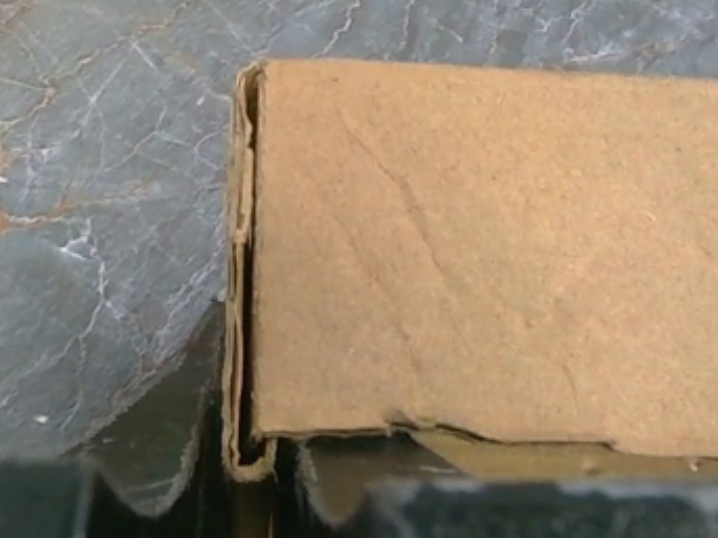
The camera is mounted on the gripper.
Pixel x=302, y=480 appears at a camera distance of 3.2 inches.
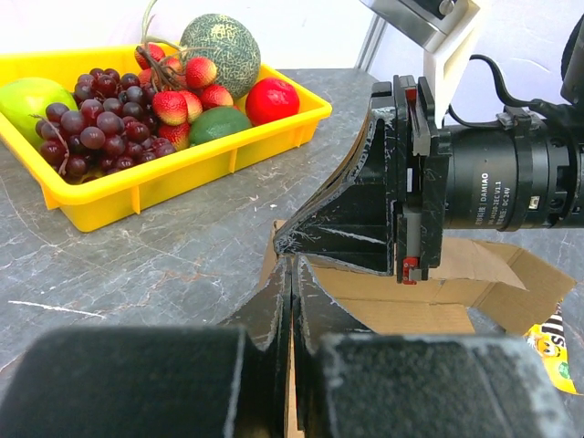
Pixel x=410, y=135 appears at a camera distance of 6.6 inches.
